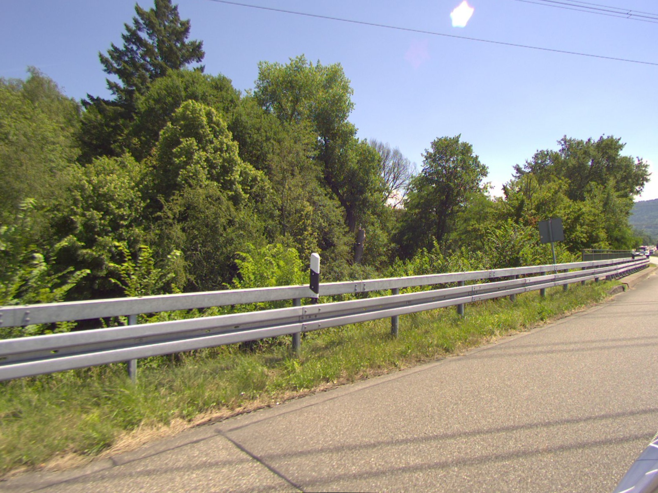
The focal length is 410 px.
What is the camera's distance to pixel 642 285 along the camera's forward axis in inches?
627

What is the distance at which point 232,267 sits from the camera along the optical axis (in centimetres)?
2719

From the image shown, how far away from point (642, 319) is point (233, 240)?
18.9m

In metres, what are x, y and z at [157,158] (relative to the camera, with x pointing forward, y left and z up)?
(27.36, 11.42, 5.64)

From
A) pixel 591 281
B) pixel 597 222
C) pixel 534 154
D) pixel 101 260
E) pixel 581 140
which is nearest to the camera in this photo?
pixel 591 281

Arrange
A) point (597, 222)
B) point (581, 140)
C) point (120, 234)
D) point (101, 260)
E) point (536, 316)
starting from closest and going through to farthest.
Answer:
1. point (536, 316)
2. point (101, 260)
3. point (120, 234)
4. point (597, 222)
5. point (581, 140)

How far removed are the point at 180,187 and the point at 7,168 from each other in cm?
879

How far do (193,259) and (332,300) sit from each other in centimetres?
1476

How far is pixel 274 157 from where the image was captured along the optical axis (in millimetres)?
27711

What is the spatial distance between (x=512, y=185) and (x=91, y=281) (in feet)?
117

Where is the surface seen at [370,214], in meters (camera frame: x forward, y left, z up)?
(49.81, -5.12, 3.76)

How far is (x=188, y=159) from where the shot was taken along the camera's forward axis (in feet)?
80.9

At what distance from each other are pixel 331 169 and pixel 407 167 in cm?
1919

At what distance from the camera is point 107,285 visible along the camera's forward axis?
22.0m

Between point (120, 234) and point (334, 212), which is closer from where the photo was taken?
point (120, 234)

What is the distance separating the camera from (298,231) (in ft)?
90.7

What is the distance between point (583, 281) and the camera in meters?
14.0

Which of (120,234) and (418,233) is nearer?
(120,234)

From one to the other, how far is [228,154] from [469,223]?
2419cm

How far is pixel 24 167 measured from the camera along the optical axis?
72.1 feet

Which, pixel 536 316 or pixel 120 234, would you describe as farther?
pixel 120 234

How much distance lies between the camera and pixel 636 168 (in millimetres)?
45737

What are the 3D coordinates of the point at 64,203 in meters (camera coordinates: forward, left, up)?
(27.07, 17.36, 2.72)
